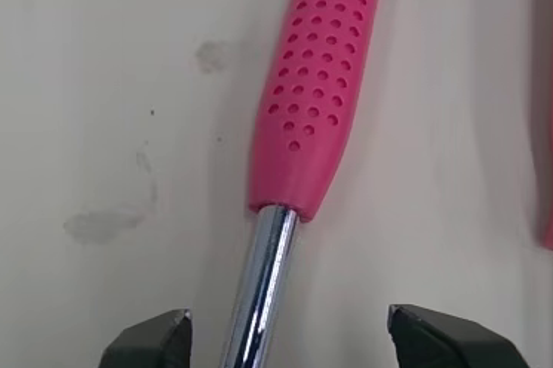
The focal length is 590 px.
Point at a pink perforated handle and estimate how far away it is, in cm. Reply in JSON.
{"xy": [309, 103], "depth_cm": 12.7}
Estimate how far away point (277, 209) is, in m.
0.123
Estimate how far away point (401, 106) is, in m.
0.134
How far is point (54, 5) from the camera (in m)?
0.146
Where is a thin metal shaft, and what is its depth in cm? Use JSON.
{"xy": [266, 269], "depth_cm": 11.9}
